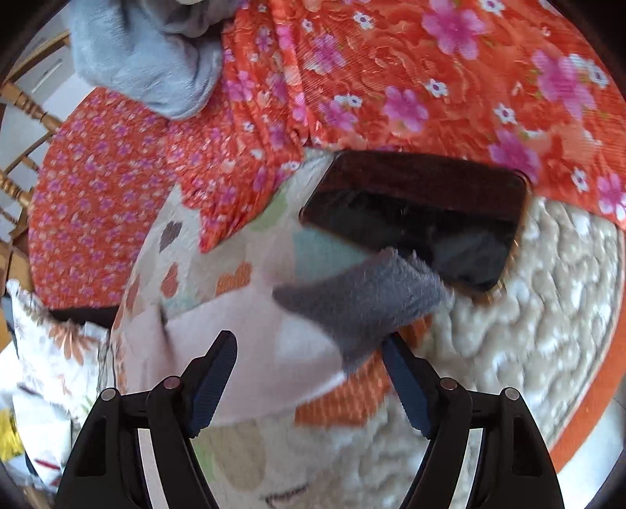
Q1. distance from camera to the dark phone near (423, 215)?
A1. approximately 13.5 cm

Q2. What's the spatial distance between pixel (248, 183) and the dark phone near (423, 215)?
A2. approximately 21.1 cm

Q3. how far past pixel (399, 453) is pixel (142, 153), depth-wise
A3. approximately 32.1 cm

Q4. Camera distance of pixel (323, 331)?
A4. approximately 15.7 cm

